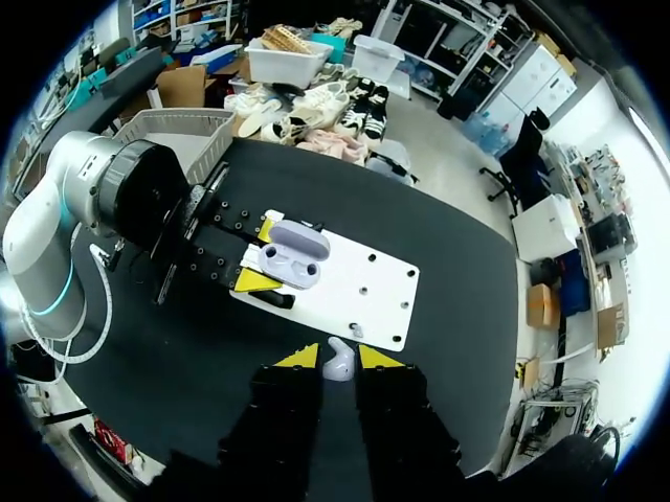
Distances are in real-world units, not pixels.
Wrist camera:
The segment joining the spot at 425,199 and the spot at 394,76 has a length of 135.8 centimeters.
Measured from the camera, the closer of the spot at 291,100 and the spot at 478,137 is the spot at 291,100.
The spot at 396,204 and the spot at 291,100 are 71.4 centimeters apart.
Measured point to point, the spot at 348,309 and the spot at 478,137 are 298.4 centimeters apart.
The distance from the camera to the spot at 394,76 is 112.6 centimeters.
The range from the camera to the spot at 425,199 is 47.9 centimeters.
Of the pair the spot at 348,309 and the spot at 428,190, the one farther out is the spot at 428,190.
